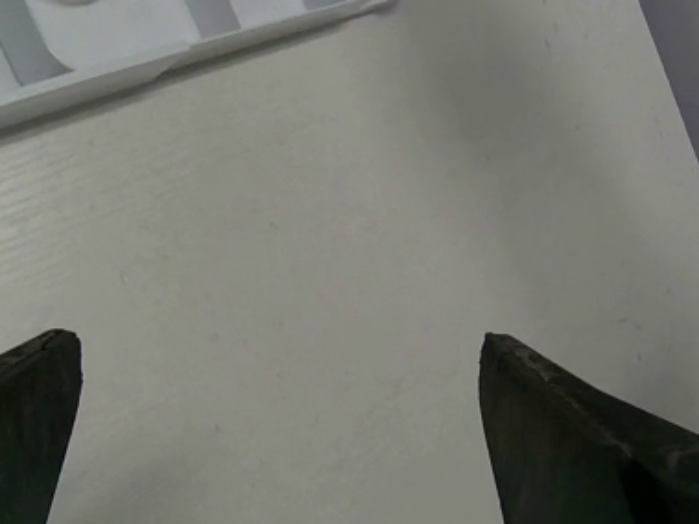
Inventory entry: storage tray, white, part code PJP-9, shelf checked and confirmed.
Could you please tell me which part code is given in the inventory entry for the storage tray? PJP-9
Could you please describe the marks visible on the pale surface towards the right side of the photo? Small dark specks and scuffs
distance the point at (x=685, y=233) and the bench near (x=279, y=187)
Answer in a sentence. It comes to 470 mm.
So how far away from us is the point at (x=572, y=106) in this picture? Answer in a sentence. I'd estimate 604 mm.
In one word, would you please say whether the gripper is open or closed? Open
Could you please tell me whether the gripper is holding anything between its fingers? No, there is nothing between the gripper's fingers.
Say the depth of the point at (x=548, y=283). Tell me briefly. 541 mm or so.
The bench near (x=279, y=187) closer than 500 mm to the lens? yes
